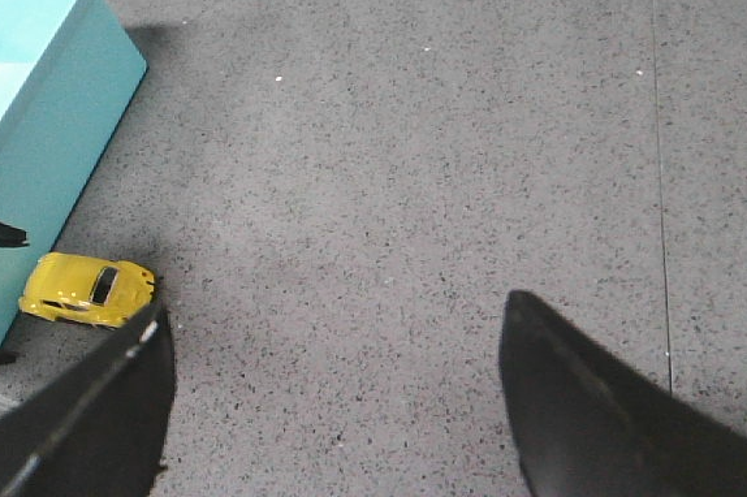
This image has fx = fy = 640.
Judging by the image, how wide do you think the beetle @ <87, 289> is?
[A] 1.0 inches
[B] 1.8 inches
[B] 1.8 inches

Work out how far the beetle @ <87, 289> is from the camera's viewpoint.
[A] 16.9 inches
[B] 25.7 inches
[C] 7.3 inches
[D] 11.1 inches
[A] 16.9 inches

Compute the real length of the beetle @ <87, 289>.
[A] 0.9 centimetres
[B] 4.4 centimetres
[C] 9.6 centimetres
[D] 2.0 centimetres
[C] 9.6 centimetres

